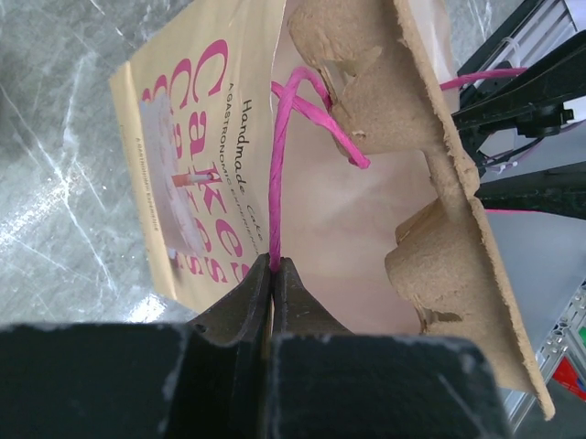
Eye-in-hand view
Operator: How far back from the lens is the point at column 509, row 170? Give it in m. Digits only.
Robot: 0.619
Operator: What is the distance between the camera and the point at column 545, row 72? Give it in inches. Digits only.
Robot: 4.7
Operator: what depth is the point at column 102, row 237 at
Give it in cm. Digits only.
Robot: 38.3
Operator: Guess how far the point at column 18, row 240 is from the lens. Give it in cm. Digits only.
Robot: 35.4
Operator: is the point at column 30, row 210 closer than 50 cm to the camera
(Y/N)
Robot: Y
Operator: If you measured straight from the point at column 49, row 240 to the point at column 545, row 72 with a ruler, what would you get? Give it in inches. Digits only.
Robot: 16.5
